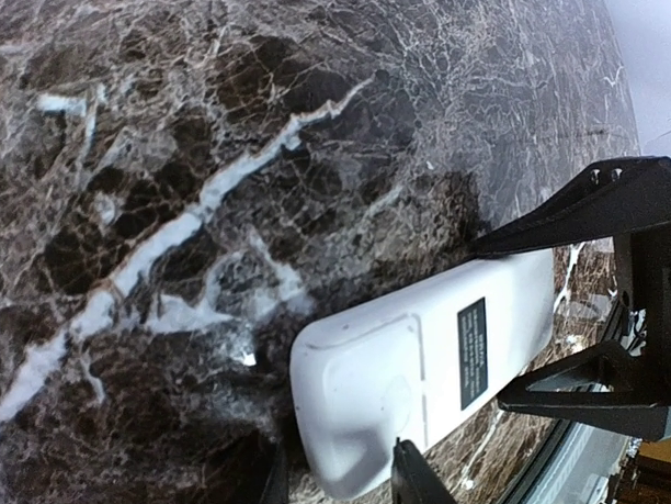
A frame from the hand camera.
Quick sanity check: the point at <296, 241> more than 4.8 cm out from the camera?
yes
how far away is the point at <276, 428> from the camera in this shot
around 9.5 cm
How far away does the point at <111, 400> sit from the point where this was shot?
around 7.0 cm
